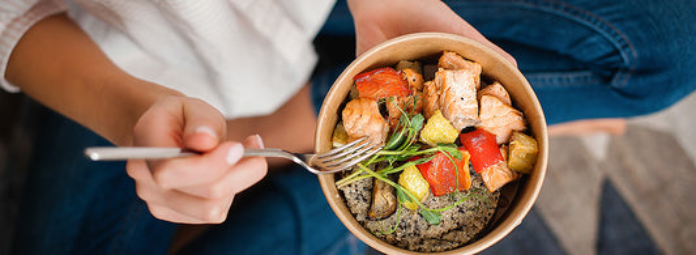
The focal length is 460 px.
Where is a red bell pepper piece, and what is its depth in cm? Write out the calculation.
Position in the image: (381, 84)
Opposite edges: (355, 83), (408, 84)
Size in pixels = √((408 - 355)² + (84 - 83)²) = 53 px
True size ≈ 3.5 cm
Distance = focal length × true size / size in pixels = 460 × 3.5 / 53 = 30.4 cm
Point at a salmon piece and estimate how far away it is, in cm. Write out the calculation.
Position in the image: (457, 97)
Opposite edges: (449, 69), (466, 126)
Size in pixels = √((466 - 449)² + (126 - 69)²) = 59 px
True size ≈ 3.8 cm
Distance = focal length × true size / size in pixels = 460 × 3.8 / 59 = 29.6 cm
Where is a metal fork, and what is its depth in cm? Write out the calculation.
Position in the image: (299, 158)
Opposite edges: (85, 153), (378, 151)
Size in pixels = √((378 - 85)² + (153 - 151)²) = 293 px
True size ≈ 18.6 cm
Distance = focal length × true size / size in pixels = 460 × 18.6 / 293 = 29.2 cm
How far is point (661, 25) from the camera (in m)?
0.404
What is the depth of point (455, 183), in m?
0.302
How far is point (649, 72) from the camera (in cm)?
41.6
